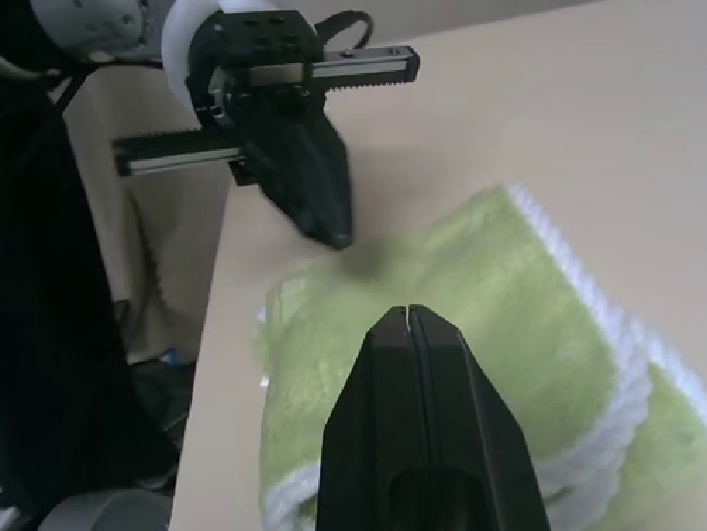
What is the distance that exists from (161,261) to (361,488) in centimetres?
118.7

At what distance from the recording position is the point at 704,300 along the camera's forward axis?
0.239 meters

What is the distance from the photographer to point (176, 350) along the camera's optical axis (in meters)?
1.262

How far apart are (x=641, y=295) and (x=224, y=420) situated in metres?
0.192

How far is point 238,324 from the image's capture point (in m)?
0.281

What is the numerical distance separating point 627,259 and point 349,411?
0.226 m

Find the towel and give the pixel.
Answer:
(517, 293)

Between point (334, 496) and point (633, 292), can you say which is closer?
point (334, 496)

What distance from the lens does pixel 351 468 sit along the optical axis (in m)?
0.079

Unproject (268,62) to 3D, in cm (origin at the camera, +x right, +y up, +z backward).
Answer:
(-3.5, 8.4, -23.4)

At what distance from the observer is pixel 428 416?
84 mm

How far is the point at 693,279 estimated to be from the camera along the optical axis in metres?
0.251

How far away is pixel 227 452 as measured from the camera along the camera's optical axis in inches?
8.57

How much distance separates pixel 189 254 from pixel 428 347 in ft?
3.643

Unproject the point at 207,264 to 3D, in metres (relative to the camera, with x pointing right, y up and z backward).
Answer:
(-0.301, 0.002, -1.149)

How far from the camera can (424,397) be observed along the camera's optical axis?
0.088 metres

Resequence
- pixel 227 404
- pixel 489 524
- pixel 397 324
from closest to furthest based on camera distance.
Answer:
pixel 489 524 < pixel 397 324 < pixel 227 404

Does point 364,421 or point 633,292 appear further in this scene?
point 633,292
